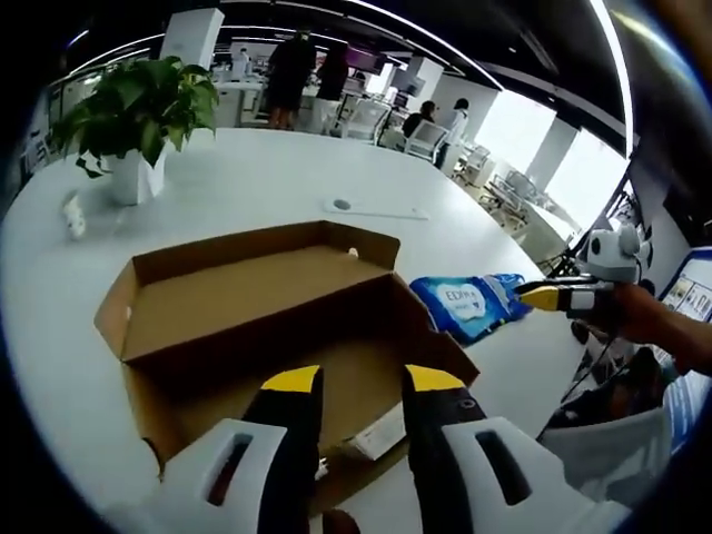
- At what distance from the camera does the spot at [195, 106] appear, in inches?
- Roughly 11.1in from the viewpoint.
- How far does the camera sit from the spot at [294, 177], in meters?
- About 0.547m from the camera.
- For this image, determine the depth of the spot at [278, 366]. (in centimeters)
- It's 22.9cm away.
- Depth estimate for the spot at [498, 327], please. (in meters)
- Somewhere near 0.398m.
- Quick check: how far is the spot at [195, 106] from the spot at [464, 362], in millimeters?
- About 593mm apart.
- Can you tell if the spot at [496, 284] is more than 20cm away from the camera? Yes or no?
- yes
